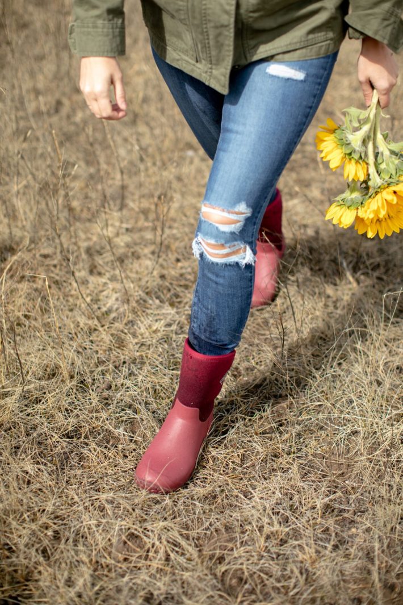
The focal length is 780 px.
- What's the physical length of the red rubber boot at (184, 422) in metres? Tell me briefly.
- Maybe 0.32 m.
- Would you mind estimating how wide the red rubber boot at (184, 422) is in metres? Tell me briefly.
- roughly 0.09 m
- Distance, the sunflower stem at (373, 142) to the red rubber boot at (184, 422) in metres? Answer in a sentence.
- It comes to 0.71 m.
